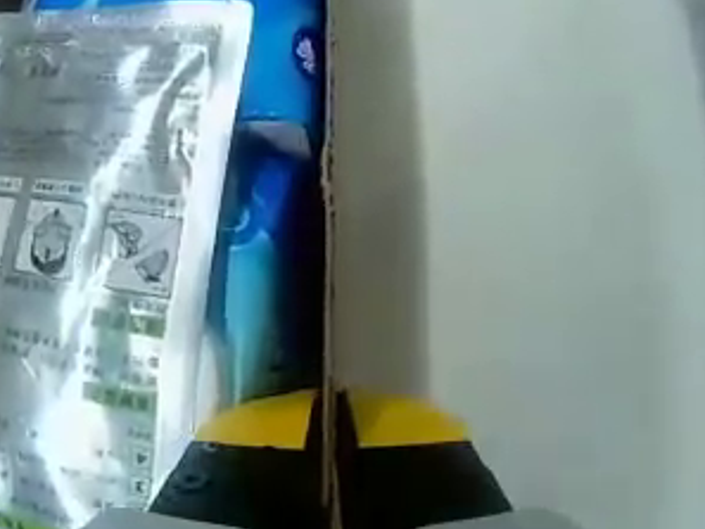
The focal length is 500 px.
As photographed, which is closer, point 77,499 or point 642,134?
point 77,499

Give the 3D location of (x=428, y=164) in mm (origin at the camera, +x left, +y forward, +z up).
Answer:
(-26, 169, 34)

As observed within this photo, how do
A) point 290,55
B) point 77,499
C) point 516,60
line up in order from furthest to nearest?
point 516,60, point 290,55, point 77,499

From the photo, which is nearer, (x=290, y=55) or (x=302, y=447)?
(x=302, y=447)

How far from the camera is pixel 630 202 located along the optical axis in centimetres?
16.7

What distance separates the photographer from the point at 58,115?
0.104 metres

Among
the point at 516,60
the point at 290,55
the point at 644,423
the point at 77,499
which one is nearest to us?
the point at 77,499

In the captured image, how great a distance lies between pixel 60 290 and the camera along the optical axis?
9.7 centimetres

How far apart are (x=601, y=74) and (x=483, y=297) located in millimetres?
106

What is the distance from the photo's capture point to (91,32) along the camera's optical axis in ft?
0.362

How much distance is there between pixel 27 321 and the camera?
3.73 inches

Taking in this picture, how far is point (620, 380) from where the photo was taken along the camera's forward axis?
0.155 metres

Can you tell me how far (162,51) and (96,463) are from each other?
0.098 metres

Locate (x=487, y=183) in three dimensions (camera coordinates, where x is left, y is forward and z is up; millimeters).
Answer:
(-47, 168, 27)

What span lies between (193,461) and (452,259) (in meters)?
0.107

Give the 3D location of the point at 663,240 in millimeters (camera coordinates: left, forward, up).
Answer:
(-118, 164, 4)

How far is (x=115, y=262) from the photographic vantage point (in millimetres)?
99

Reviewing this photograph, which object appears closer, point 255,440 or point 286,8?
point 255,440

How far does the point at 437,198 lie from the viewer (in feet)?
0.549

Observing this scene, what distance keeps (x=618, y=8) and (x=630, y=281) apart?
124 millimetres

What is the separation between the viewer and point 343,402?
0.107 metres

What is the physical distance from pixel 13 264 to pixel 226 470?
0.067 metres
